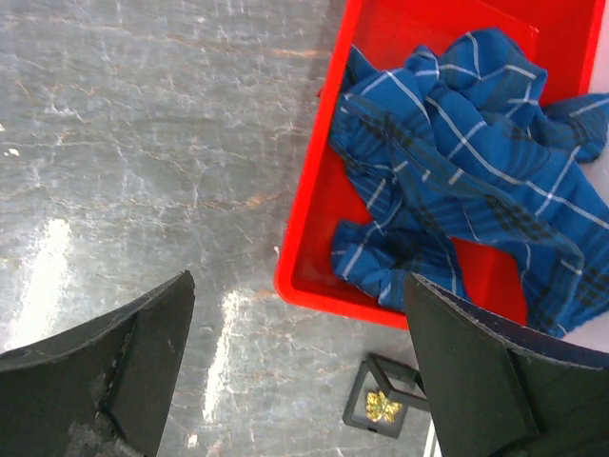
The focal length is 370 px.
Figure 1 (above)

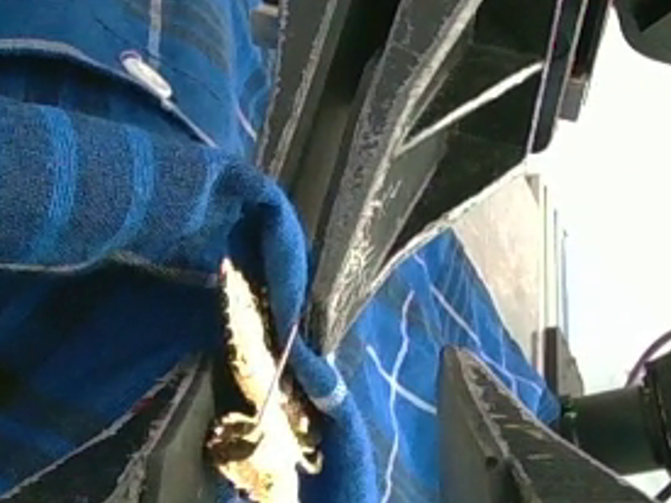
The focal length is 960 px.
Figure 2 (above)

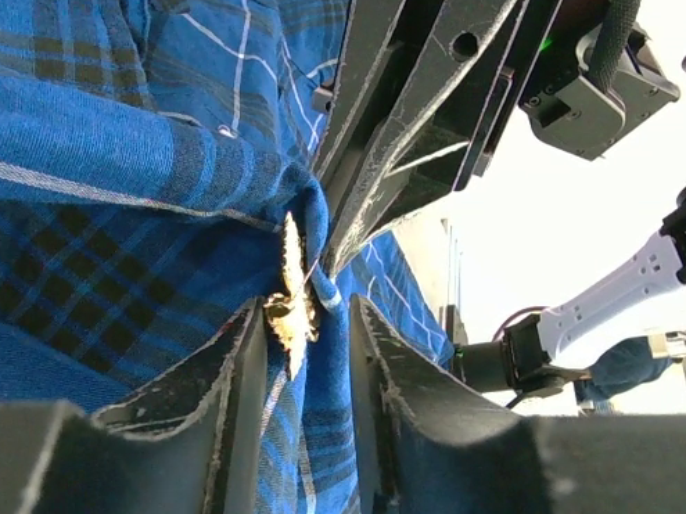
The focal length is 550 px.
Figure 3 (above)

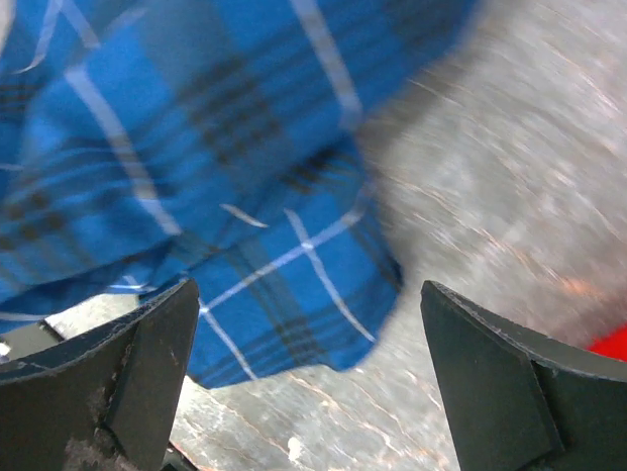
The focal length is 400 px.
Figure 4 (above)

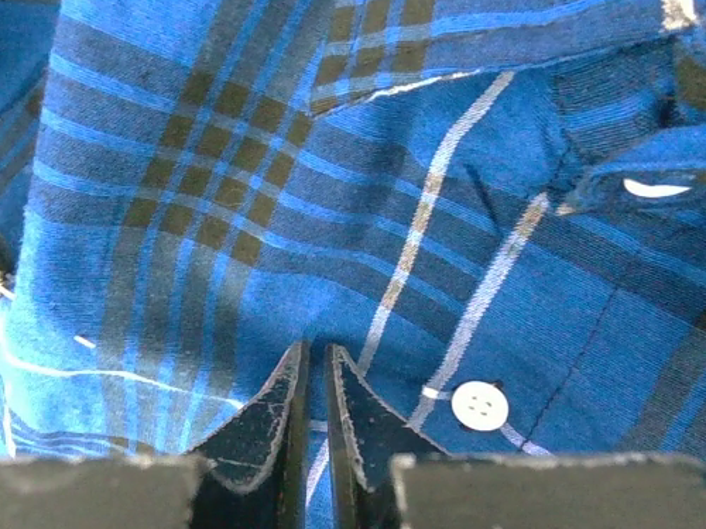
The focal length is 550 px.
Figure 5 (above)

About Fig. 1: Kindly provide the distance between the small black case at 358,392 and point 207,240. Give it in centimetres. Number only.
23.5
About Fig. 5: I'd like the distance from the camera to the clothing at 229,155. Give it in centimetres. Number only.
14.1
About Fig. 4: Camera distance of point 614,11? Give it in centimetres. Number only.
24.4
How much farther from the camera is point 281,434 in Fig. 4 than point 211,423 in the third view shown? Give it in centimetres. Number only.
28.6
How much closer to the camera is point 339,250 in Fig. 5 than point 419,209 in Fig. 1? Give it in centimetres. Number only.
21.8
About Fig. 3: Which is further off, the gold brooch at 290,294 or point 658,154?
point 658,154
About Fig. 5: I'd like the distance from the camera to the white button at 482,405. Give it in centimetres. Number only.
12.6
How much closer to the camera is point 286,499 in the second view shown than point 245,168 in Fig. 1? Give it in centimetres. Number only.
25.4
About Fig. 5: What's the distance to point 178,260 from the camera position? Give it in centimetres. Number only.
14.8
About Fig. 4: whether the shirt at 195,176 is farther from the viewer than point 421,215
No
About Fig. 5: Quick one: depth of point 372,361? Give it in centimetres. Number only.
13.8
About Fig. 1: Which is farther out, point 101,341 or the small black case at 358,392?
small black case at 358,392
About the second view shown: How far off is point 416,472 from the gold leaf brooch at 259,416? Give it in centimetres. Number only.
30.4
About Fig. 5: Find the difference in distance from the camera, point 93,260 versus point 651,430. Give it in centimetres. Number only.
3.1
